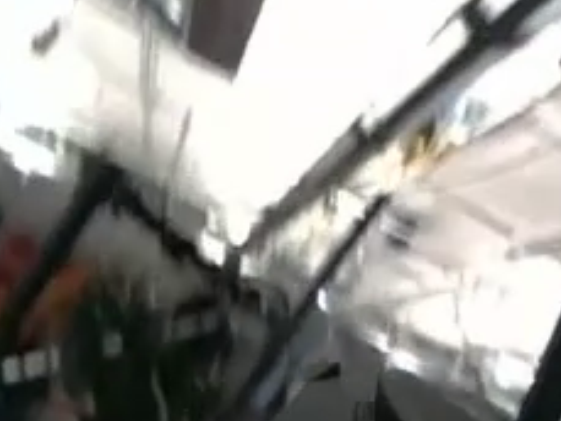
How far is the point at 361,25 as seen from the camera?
12.711ft

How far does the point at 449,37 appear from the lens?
370.0cm

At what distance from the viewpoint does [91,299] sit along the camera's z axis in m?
0.626

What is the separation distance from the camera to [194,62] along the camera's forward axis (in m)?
4.764

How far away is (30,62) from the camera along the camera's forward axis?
16.274 ft

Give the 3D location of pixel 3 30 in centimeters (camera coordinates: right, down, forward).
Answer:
(-163.9, -106.1, 480.5)

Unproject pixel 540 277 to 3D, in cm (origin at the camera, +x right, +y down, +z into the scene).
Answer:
(141.5, 36.9, 427.5)

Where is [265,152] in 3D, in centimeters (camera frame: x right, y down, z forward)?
(-9.2, -36.6, 519.7)

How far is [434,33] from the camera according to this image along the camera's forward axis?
3713 millimetres

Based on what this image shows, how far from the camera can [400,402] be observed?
0.092 m

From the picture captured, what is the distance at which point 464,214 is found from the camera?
459.9 cm

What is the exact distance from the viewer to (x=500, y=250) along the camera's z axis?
4.450m
